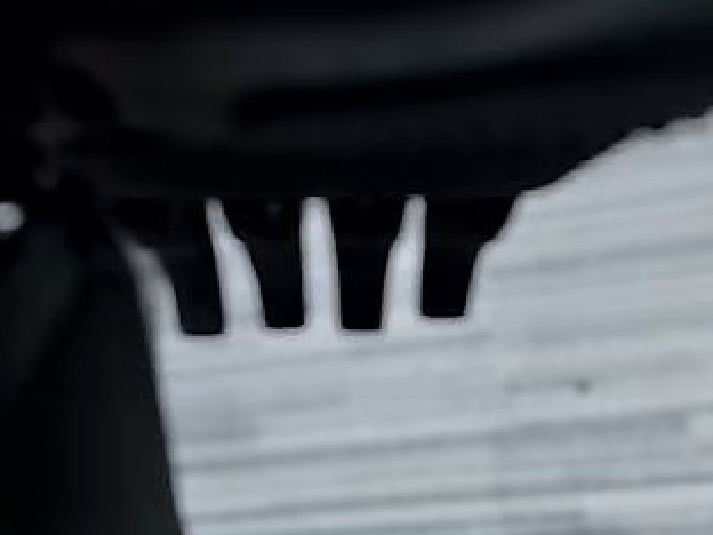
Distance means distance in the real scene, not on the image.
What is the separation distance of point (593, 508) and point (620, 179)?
330mm

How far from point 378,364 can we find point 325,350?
0.195 ft

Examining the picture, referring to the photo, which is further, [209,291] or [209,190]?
[209,291]

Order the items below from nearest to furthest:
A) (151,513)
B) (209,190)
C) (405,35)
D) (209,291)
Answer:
(405,35) < (209,190) < (151,513) < (209,291)

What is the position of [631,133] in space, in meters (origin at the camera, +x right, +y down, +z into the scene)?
(0.027, -0.013, 0.069)

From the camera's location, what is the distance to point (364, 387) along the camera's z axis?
0.678m

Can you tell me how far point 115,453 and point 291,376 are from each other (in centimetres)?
62.4

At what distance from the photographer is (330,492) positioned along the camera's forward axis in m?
0.637

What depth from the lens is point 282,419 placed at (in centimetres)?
68.4

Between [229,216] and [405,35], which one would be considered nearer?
[405,35]

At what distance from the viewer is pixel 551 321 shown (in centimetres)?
66.1

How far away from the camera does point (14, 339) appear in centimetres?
7.1

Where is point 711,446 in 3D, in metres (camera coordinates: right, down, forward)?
(0.301, 0.152, 0.576)

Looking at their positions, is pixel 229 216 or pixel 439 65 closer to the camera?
pixel 439 65

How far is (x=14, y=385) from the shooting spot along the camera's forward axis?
0.230 feet

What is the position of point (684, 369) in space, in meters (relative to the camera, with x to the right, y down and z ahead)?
(0.292, 0.091, 0.611)

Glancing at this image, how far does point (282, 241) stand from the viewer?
0.115m

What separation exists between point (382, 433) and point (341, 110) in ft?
2.021

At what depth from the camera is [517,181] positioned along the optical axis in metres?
0.076

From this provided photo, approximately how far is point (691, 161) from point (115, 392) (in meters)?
0.723

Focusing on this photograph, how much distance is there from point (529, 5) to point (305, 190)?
0.105 feet

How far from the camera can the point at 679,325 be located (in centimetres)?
62.9

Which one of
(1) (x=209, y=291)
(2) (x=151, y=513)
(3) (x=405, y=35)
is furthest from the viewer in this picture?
(1) (x=209, y=291)
